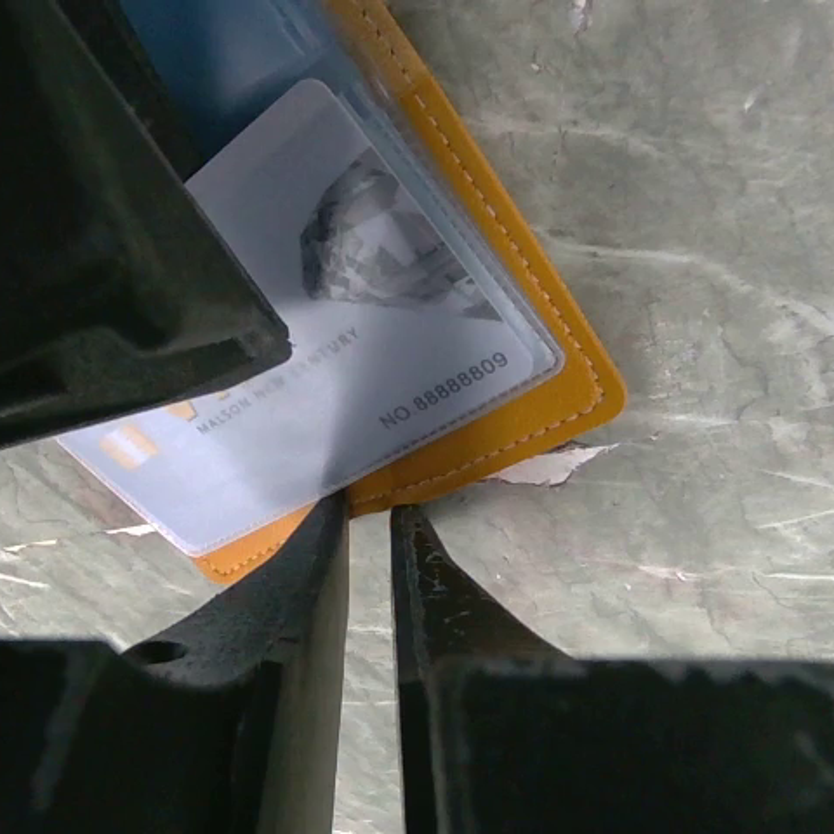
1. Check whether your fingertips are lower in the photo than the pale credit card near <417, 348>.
yep
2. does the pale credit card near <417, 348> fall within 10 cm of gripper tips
yep
